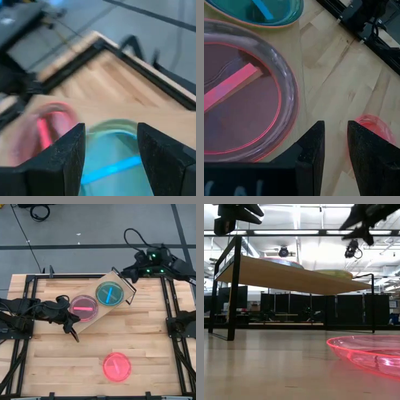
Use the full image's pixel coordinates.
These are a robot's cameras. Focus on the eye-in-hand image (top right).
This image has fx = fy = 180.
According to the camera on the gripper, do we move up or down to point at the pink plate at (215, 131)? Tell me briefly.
Down from the camera's view.

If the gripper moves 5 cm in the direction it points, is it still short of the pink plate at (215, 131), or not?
No

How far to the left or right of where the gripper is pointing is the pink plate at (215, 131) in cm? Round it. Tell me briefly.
11 cm to the left, more or less.

